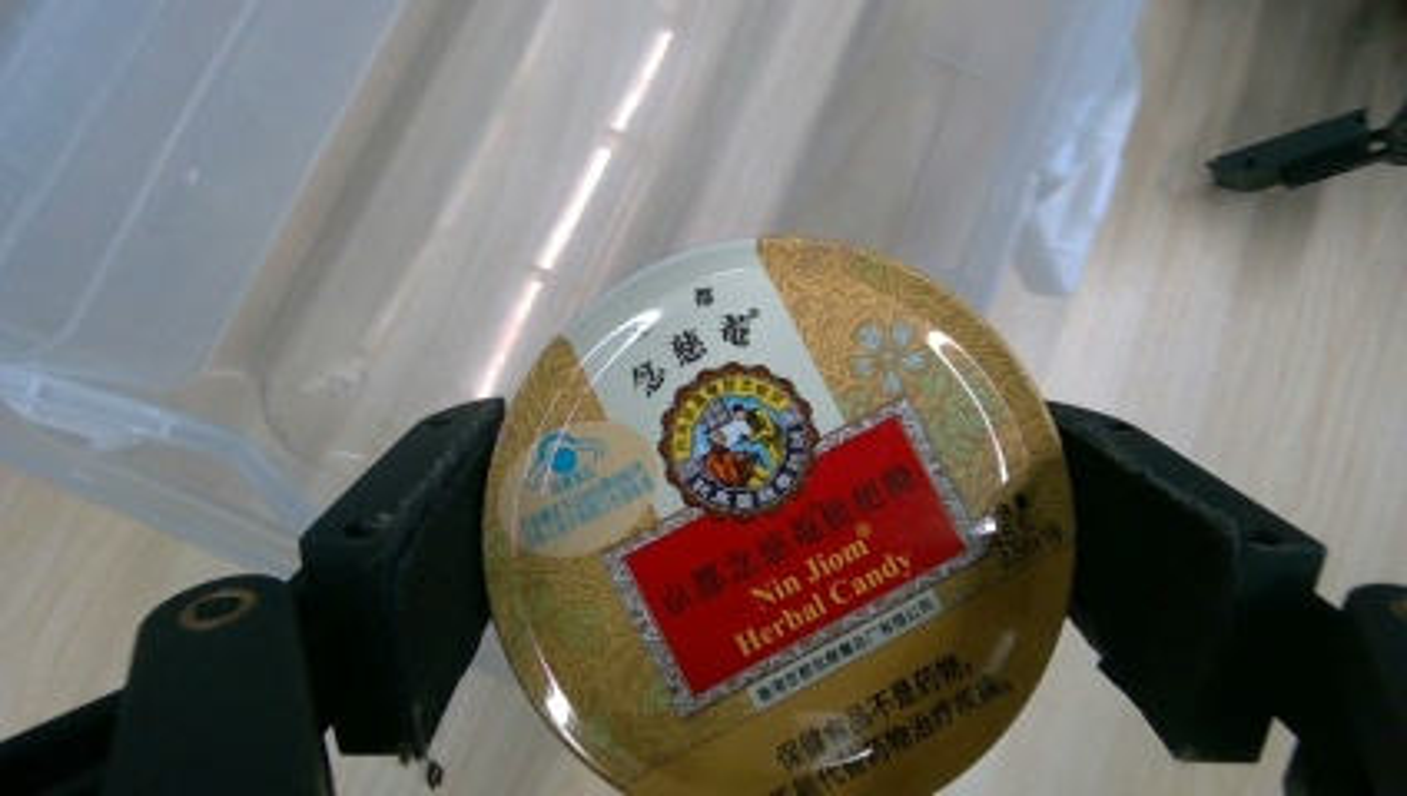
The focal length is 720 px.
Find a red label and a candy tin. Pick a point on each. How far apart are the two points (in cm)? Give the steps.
Red label: at (748, 585), depth ≈ 8.0 cm
Candy tin: at (778, 519), depth ≈ 8.1 cm
Offset across the image ≈ 0.8 cm
Depth offset = 8.1 − 8.0 = 0.1 cm
Distance = √(offset across the image² + depth offset²) = √(0.8² + 0.1²) = 0.8 cm
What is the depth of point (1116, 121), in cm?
19.5
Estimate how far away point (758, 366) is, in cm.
8.2
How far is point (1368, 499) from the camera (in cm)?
23.7
